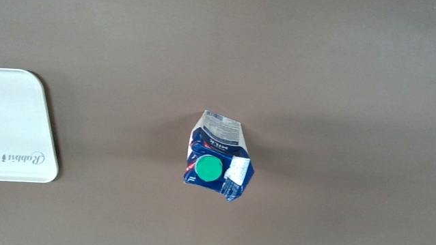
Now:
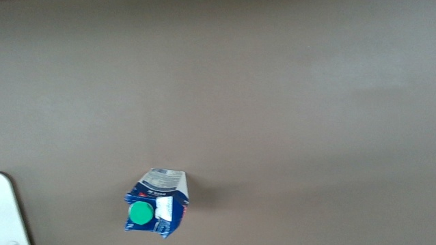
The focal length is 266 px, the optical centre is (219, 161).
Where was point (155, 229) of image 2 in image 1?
[221, 190]
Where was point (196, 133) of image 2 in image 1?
[266, 82]
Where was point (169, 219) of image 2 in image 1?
[239, 183]
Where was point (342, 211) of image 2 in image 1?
[388, 203]
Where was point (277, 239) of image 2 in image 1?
[312, 214]
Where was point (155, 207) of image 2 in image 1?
[227, 166]
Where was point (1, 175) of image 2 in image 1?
[33, 75]
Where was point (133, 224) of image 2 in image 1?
[196, 178]
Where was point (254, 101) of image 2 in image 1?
[344, 61]
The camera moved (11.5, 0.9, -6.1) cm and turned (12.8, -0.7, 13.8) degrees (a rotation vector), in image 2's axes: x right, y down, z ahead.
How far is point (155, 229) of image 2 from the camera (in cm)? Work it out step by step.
Same point in image 1: (221, 190)
Lens distortion: small
With the camera's turn undone = (221, 190) rotated by (-12.8, 0.7, -13.8) degrees = (239, 250)
Shift in x = 239 - 155 = 84 px
Pixels from centre = 239 - 219 = 20 px
Depth = (focal length * move right - pixels from centre * move ahead) / shift = (266 * 11.5 - 20 * (-6.1)) / 84 = (3059 - (-122)) / 84 = 3181 / 84 = 37.9 cm
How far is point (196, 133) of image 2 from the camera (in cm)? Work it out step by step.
Same point in image 1: (266, 82)
Lens distortion: small
With the camera's turn undone = (266, 82) rotated by (-12.8, 0.7, -13.8) degrees = (255, 134)
Shift in x = 255 - 196 = 59 px
Pixels from centre = 255 - 219 = 36 px
Depth = (focal length * move right - pixels from centre * move ahead) / shift = (266 * 11.5 - 36 * (-6.1)) / 59 = (3059 - (-219.6)) / 59 = 3278.6 / 59 = 55.6 cm
